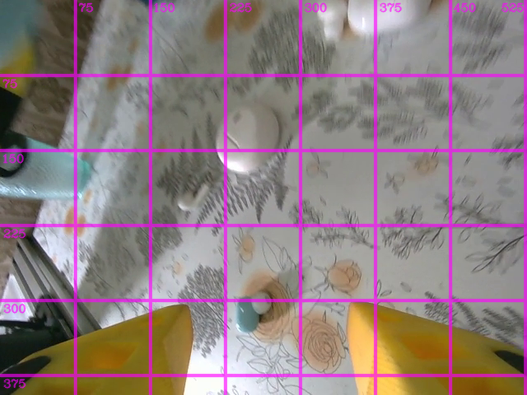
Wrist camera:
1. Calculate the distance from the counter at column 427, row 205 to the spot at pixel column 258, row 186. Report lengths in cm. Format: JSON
{"estimate_cm": 10.9}
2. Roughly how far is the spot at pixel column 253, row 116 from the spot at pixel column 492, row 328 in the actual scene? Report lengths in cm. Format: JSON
{"estimate_cm": 16.6}
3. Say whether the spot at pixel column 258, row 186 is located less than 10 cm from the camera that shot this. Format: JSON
{"estimate": false}
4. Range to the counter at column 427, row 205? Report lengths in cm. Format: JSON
{"estimate_cm": 15.1}
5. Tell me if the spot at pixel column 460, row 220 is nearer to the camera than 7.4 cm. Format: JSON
{"estimate": false}
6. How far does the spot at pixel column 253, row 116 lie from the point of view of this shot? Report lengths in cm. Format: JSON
{"estimate_cm": 21.0}
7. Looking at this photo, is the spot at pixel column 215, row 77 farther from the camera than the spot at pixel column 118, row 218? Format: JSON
{"estimate": false}
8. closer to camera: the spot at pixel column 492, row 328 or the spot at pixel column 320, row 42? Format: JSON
{"estimate": "spot at pixel column 492, row 328"}
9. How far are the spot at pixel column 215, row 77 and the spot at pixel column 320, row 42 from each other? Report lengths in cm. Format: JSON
{"estimate_cm": 10.6}
